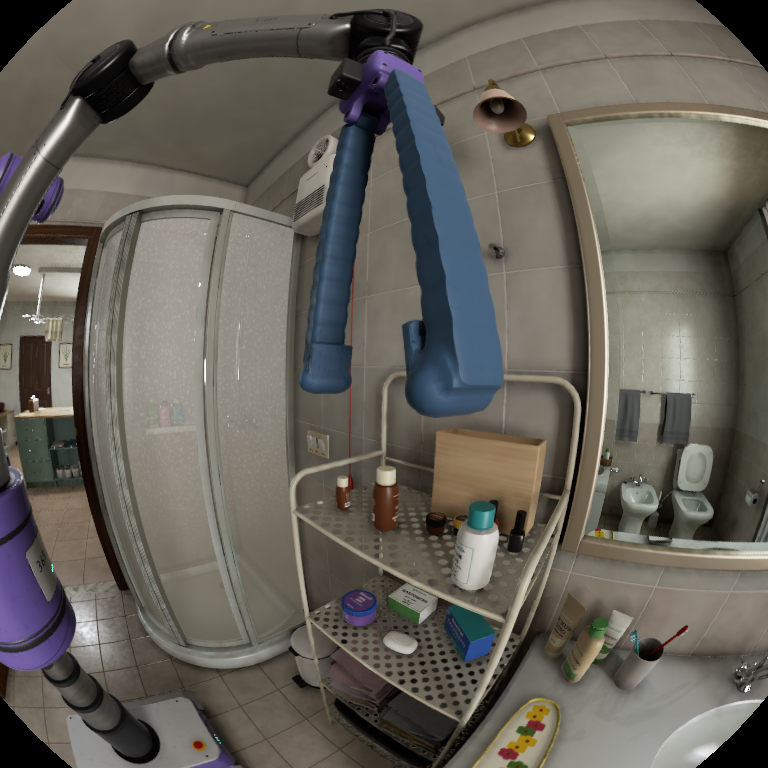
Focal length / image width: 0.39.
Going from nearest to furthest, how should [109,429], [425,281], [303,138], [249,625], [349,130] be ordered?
[425,281], [349,130], [109,429], [249,625], [303,138]

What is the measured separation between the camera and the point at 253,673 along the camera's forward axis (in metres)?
0.804

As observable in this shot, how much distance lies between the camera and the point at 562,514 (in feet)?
1.453

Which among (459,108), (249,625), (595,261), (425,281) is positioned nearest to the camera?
(425,281)

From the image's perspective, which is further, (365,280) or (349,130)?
(365,280)

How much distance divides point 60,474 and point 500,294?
441.8 cm

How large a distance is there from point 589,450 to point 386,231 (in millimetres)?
725

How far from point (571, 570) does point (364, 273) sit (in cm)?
90.8

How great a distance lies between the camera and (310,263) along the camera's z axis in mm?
1008

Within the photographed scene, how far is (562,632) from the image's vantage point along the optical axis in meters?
0.369

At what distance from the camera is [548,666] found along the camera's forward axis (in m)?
0.348

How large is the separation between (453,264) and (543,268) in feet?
1.609

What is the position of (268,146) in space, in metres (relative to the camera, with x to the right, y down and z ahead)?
(-0.647, -1.329, 1.208)

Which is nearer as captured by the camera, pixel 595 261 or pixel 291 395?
pixel 595 261

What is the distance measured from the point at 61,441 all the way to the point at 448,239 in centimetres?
439.7

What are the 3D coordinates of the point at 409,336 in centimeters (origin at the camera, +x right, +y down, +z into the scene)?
(1.2, -2.2, 13.7)

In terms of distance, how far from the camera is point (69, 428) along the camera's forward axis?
2.178 m

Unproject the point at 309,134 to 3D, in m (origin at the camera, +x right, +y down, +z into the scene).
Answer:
(-0.367, -1.230, 1.076)

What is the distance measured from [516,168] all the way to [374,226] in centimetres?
43.6

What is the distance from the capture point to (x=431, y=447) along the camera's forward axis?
680 mm

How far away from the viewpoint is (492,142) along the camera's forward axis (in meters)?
0.521

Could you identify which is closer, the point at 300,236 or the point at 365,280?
the point at 365,280

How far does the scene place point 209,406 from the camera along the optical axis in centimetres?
84.2
